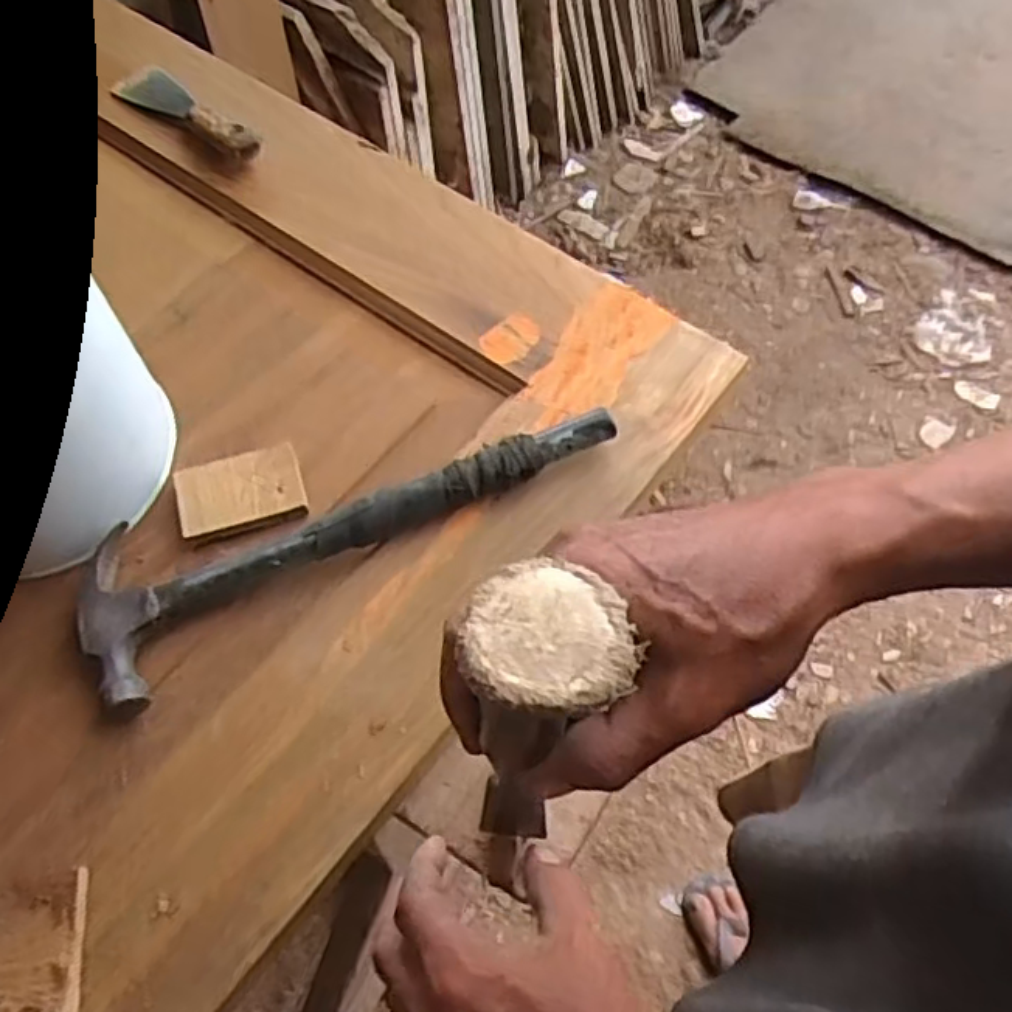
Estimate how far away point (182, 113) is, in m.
0.734
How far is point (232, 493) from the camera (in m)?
0.577
